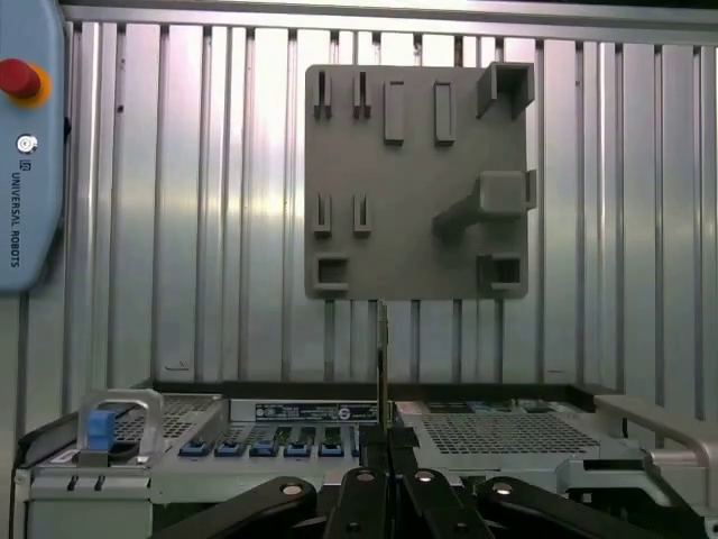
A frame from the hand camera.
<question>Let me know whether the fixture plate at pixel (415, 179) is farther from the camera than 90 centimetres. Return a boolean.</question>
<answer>False</answer>
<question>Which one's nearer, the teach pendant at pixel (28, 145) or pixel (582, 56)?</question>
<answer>The teach pendant at pixel (28, 145).</answer>
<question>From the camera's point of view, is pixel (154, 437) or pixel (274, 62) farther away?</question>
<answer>Pixel (274, 62).</answer>
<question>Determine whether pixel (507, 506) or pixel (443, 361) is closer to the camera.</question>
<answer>Pixel (507, 506).</answer>
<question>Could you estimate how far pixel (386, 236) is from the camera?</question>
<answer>~41.0 centimetres.</answer>
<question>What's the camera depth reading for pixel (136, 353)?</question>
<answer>~40.4 centimetres.</answer>
